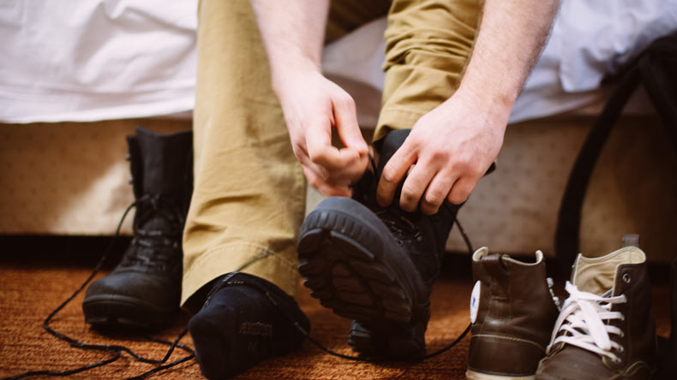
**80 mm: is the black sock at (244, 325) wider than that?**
yes

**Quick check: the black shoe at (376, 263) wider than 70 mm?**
yes

